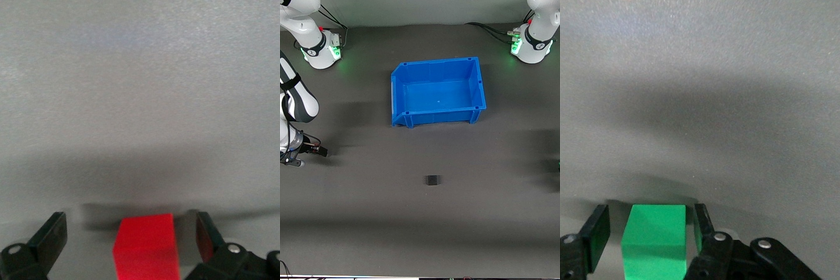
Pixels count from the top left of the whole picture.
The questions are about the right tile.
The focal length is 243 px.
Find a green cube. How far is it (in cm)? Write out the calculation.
Position in the image: (653, 241)
Edge pixels: (621, 243), (685, 243)
Span in the image = 685 − 621 = 64 px
Actual span ≈ 3.4 cm
Depth = focal length × actual span ÷ span in the image = 243 × 3.4 ÷ 64 = 12.9 cm
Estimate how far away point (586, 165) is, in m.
0.15
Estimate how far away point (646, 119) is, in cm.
13.7
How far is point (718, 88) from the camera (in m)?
0.13
